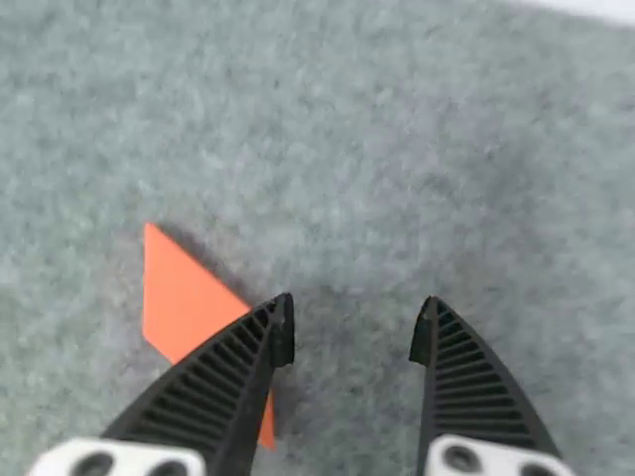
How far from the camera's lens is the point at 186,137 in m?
0.159

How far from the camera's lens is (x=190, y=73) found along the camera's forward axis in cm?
16.7

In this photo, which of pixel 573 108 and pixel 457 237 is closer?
pixel 457 237

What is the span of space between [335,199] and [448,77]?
0.230 ft

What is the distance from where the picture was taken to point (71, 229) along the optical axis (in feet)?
0.474

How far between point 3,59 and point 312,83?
0.113 m

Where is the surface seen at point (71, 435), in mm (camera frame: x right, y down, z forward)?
(-72, 56, 126)

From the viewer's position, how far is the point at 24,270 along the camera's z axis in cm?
13.9

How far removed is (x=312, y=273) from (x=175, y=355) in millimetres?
48

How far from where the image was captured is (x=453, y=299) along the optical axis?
149 millimetres

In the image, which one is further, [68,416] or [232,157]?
[232,157]

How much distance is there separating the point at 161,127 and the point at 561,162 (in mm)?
147

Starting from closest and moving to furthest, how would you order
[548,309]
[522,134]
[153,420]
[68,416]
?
1. [153,420]
2. [68,416]
3. [548,309]
4. [522,134]

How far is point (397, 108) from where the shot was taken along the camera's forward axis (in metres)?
0.171

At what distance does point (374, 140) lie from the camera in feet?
0.543

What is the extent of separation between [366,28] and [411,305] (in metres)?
0.113

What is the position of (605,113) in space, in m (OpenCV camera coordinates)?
(0.110, -0.049, 0.177)

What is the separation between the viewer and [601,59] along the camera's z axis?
0.185m

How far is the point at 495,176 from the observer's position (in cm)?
16.5

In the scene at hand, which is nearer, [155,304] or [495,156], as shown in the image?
[155,304]

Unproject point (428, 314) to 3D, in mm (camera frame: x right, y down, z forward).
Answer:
(26, 20, 117)

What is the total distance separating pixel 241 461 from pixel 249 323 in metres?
0.035

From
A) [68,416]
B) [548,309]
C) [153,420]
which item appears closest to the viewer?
[153,420]
